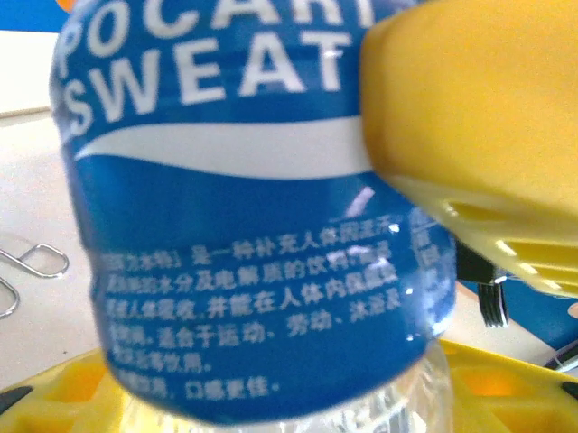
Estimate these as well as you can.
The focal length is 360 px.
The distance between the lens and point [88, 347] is 374 mm.
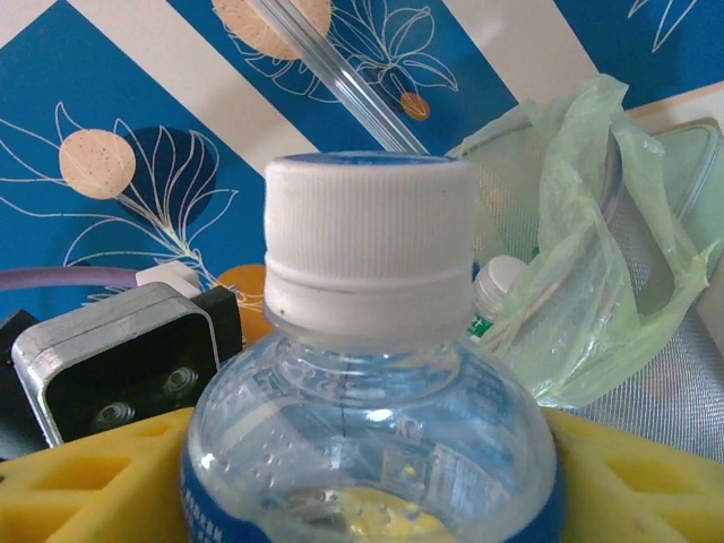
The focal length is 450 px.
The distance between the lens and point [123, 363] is 118 mm.
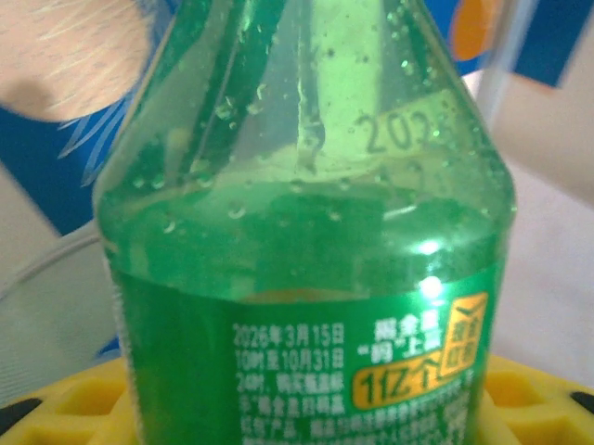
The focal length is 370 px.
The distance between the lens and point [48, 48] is 359 mm.
